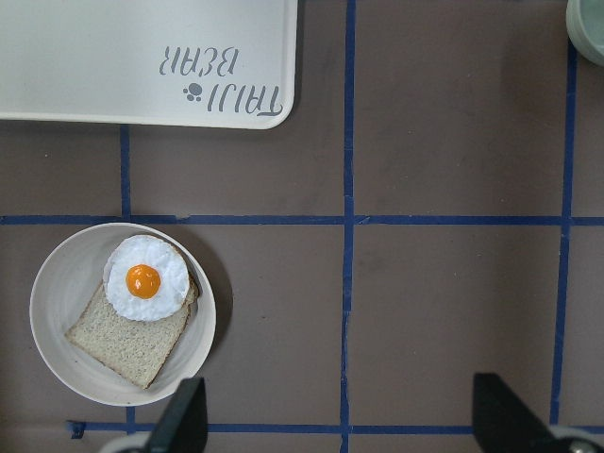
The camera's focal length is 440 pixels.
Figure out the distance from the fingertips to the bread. Around 14.8 inches
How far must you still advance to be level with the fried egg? Around 11.5 inches
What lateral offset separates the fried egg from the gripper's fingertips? 6.9 inches left
